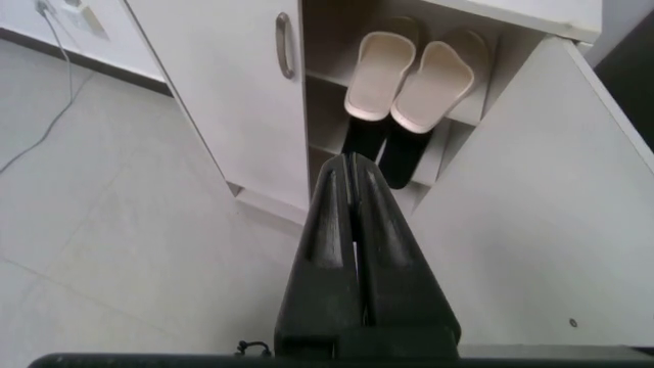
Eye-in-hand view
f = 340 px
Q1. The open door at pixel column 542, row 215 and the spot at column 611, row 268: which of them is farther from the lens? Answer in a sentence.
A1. In this photo, of the open door at pixel column 542, row 215 and the spot at column 611, row 268, the more distant one is the open door at pixel column 542, row 215.

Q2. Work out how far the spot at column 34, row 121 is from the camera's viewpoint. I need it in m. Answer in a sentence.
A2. The image puts the spot at column 34, row 121 at a depth of 1.303m.

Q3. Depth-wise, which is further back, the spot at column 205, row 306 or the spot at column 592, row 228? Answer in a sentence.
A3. Between the spot at column 205, row 306 and the spot at column 592, row 228, the one lying at greater depth is the spot at column 205, row 306.

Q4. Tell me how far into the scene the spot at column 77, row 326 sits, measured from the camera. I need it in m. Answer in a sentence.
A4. Looking through the camera, the spot at column 77, row 326 is about 1.025m away.

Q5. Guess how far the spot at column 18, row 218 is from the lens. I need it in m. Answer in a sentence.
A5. In camera coordinates, the spot at column 18, row 218 has a depth of 1.155m.

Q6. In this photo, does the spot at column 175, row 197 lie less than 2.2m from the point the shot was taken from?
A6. yes

